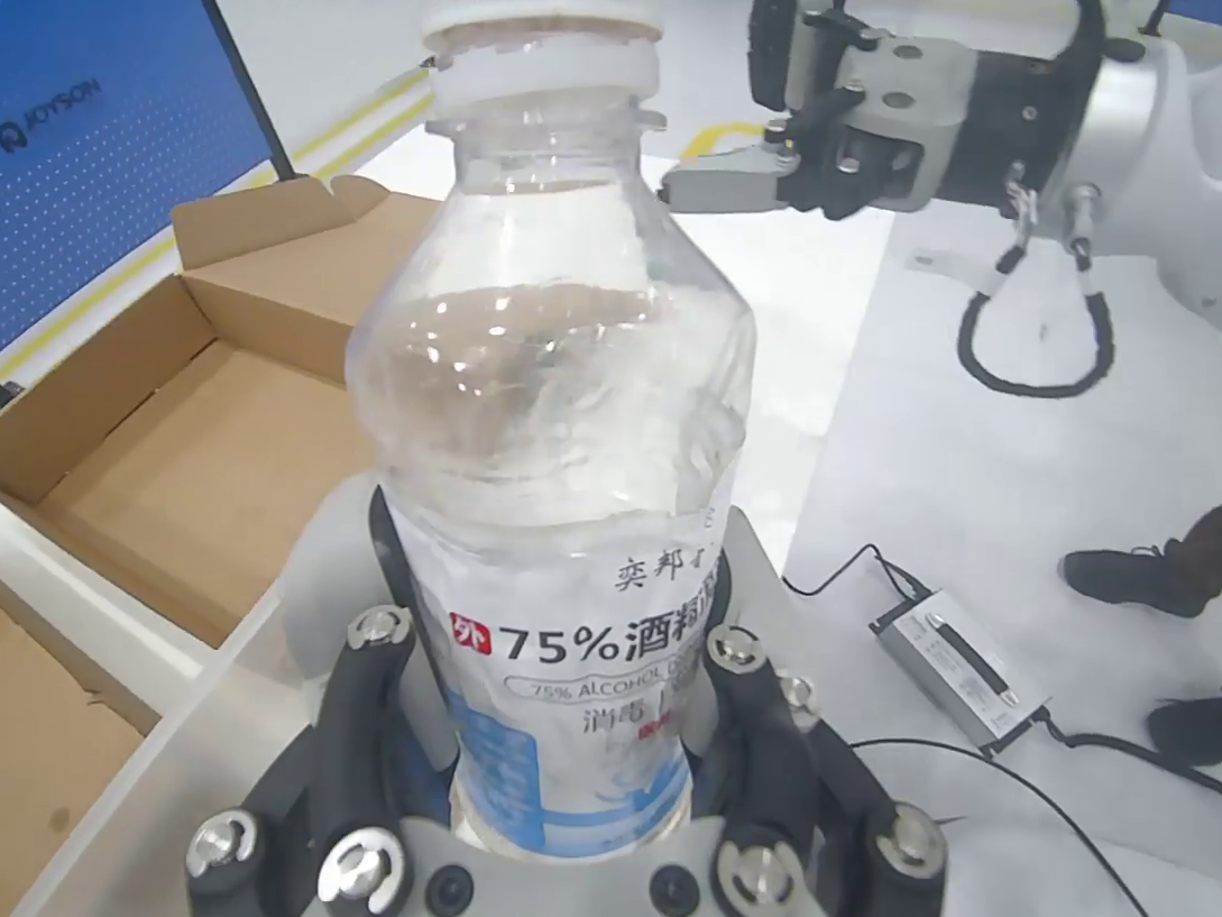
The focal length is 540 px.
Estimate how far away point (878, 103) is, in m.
0.200
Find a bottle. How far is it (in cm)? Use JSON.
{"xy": [550, 378], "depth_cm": 7.0}
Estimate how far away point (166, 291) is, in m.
0.427
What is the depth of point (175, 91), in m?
1.877
